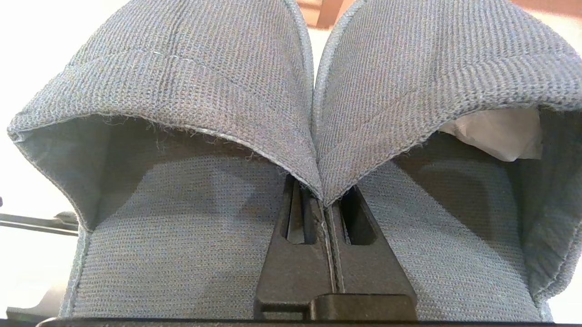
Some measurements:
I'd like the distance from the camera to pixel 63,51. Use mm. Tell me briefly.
About 596 millimeters from the camera.

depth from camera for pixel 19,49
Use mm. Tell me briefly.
Approximately 590 millimeters.

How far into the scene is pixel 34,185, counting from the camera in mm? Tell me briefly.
535 millimeters.

